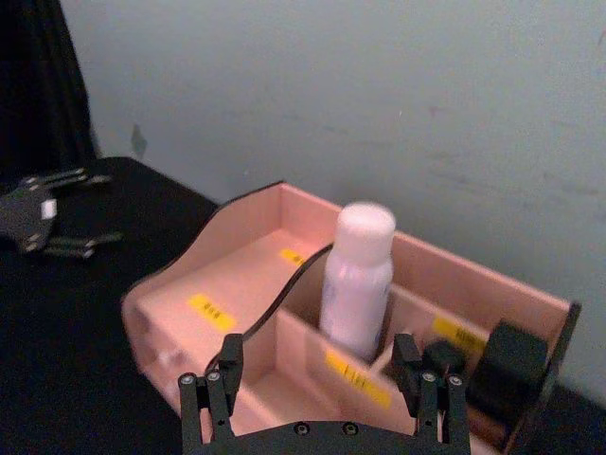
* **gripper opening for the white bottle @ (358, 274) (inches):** 1.6
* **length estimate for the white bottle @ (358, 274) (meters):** 0.099
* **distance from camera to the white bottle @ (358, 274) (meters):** 0.229
